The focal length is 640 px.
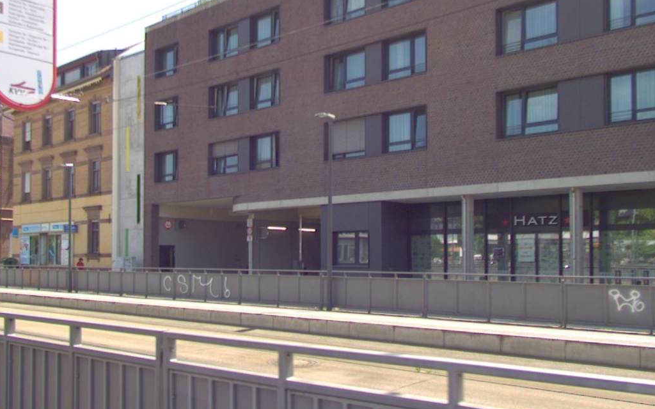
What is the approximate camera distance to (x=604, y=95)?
2162 centimetres

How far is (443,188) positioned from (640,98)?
22.4ft

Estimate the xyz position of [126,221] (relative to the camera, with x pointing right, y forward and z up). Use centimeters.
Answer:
(-1212, 3731, -97)

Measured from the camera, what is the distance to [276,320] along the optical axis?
533 inches

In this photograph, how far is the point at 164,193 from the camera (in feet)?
114

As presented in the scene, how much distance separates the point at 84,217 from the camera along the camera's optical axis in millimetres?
39849

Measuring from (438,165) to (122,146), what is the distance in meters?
21.3

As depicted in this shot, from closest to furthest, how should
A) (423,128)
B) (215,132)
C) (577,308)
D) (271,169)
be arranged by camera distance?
(577,308) → (423,128) → (271,169) → (215,132)

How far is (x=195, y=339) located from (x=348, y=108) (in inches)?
668

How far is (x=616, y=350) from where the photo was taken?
9.59 m

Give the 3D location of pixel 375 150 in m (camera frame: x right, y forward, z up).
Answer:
(1.92, 26.56, 2.13)

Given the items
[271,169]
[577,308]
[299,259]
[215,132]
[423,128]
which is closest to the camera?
[577,308]

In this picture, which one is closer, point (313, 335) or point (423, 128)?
point (313, 335)

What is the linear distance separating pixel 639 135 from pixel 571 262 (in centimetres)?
433

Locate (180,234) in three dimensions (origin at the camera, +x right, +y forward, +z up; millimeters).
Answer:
(-8775, 37213, -1752)

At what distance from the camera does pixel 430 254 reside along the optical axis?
1062 inches

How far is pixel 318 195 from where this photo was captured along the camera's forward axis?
92.1ft

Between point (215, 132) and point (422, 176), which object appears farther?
point (215, 132)

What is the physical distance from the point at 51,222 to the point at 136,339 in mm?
34019

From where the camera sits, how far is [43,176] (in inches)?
1716

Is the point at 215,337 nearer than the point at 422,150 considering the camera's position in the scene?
Yes

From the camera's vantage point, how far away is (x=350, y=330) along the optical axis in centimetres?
1237

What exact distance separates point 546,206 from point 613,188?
241cm
